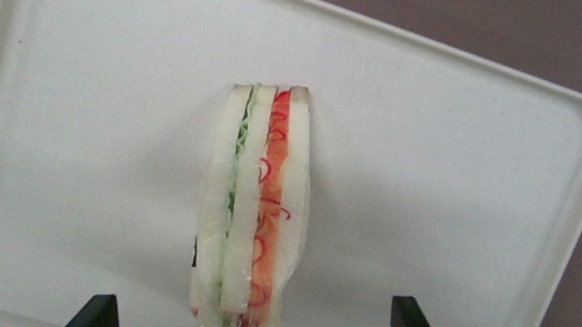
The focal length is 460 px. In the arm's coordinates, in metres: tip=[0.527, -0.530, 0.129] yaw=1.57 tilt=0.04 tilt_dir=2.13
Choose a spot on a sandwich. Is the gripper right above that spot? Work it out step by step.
Sandwich: pixel (253, 218)
Going straight down, the gripper lands at: (262, 255)
Offset right in the image ≈ -0.005 m
Offset up in the image ≈ 0.013 m
Image right, in the arm's axes = (cos(yaw), sin(yaw)) = (cos(1.57), sin(1.57)) = (0.001, 1.000)
Image up, in the arm's axes = (-sin(yaw), cos(yaw)) = (-1.000, 0.001)
Move = offset right · image right + offset up · image up = -0.005 · (0.001, 1.000) + 0.013 · (-1.000, 0.001) = (-0.013, -0.005) m
Target = tip + move = (0.527, -0.530) + (-0.013, -0.005) = (0.514, -0.535) m
Distance to move = √((-0.013)² + (-0.005)²) = 0.014 m
Lined up (within 0.02 m)? 0.014 < 0.02, so yes
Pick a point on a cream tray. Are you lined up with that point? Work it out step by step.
Cream tray: pixel (88, 100)
Going straight down, the gripper lands at: (262, 255)
Offset right in the image ≈ -0.106 m
Offset up in the image ≈ 0.067 m
Image right, in the arm's axes = (cos(yaw), sin(yaw)) = (cos(1.57), sin(1.57)) = (0.001, 1.000)
Image up, in the arm's axes = (-sin(yaw), cos(yaw)) = (-1.000, 0.001)
Move = offset right · image right + offset up · image up = -0.106 · (0.001, 1.000) + 0.067 · (-1.000, 0.001) = (-0.067, -0.106) m
Target = tip + move = (0.527, -0.530) + (-0.067, -0.106) = (0.460, -0.636) m
Distance to move = √((-0.067)² + (-0.106)²) = 0.125 m
Lined up (within 0.02 m)? 0.125 ≥ 0.02, so no
